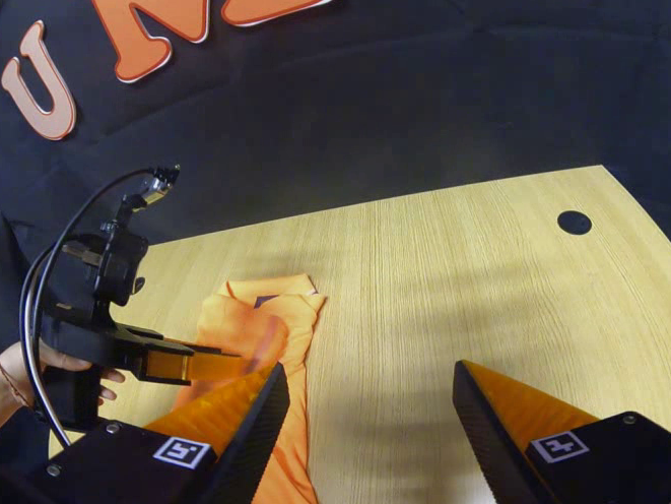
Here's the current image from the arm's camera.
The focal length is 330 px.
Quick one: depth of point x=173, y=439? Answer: 7.5 centimetres
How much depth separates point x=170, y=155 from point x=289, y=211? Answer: 11.0 centimetres
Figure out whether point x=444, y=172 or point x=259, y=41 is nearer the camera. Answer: Point x=259, y=41
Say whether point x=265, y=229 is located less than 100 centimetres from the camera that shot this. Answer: Yep
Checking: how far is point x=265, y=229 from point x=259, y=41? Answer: 38.6 centimetres
